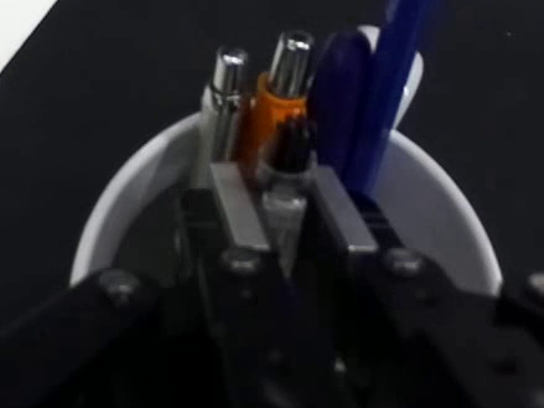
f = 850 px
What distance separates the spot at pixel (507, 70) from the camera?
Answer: Approximately 12.1 inches
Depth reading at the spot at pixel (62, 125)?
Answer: Approximately 10.6 inches
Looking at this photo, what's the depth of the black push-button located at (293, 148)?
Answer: Approximately 6.3 inches
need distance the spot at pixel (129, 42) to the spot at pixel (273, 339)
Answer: Approximately 7.6 inches
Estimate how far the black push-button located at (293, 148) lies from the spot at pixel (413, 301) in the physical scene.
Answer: Approximately 1.9 inches
